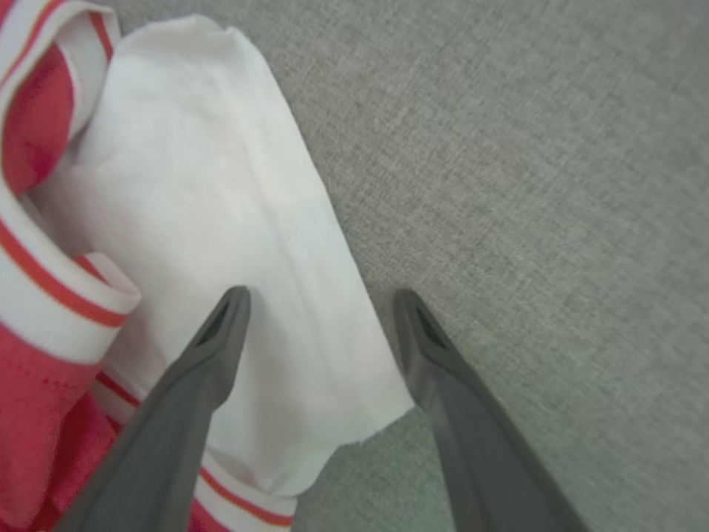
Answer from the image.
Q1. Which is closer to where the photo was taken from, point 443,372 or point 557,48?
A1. point 443,372

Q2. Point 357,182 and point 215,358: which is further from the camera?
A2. point 357,182

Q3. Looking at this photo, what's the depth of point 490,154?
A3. 10.1 cm

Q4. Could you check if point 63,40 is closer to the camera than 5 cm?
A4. no

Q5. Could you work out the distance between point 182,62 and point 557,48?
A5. 10.1 cm

